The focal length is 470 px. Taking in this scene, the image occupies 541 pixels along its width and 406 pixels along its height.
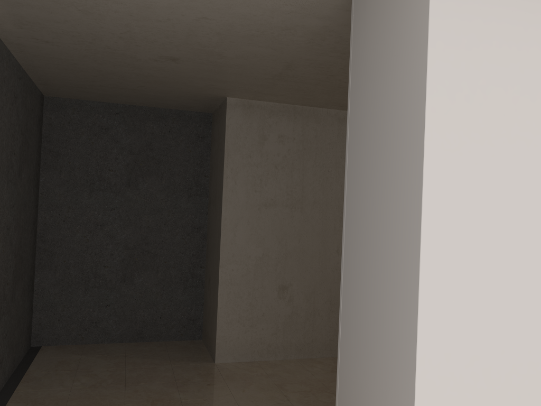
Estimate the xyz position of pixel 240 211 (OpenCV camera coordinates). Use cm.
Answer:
(-29, 8, 445)

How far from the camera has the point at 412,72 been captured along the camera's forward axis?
167 cm

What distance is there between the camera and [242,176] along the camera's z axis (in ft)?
14.6

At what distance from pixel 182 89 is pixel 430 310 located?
3250mm

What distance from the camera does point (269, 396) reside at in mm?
3653

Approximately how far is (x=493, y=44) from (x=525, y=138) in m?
0.36

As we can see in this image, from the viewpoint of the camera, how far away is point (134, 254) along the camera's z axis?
4938 millimetres

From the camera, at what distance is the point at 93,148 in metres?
4.83

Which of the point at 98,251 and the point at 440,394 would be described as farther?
the point at 98,251

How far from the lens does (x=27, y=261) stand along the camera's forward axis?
4295 millimetres

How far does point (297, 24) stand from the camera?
264 cm

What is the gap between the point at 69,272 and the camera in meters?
4.75

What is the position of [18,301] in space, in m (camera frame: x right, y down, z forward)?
(-2.15, 0.83, 3.98)

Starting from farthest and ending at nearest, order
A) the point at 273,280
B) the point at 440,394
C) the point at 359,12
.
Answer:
1. the point at 273,280
2. the point at 359,12
3. the point at 440,394

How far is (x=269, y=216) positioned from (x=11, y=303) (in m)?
2.30

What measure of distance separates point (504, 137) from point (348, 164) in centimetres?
66

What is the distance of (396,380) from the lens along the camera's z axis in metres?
1.68

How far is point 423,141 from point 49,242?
419 centimetres

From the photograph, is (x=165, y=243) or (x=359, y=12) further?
(x=165, y=243)

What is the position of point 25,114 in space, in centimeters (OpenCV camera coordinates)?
(-205, -74, 392)

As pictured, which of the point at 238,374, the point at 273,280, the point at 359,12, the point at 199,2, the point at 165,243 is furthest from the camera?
the point at 165,243

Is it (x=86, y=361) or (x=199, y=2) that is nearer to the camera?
(x=199, y=2)

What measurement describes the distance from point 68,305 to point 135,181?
142 cm
